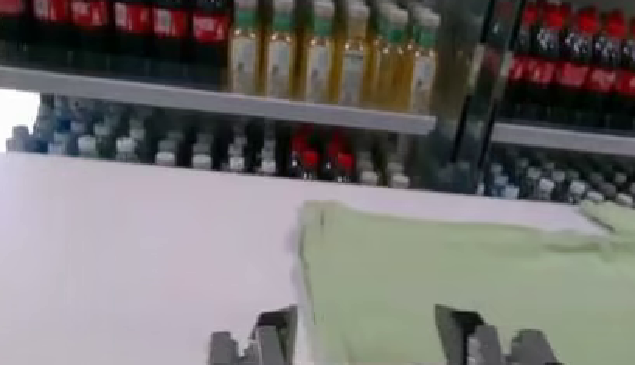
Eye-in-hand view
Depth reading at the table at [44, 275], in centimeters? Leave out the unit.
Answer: 35.1
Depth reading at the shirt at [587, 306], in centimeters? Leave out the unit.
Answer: 39.7
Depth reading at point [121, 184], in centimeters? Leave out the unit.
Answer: 47.7
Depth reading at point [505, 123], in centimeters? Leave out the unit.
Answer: 107.5
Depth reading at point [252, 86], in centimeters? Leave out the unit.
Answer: 102.0
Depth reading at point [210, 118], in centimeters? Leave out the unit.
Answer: 125.5
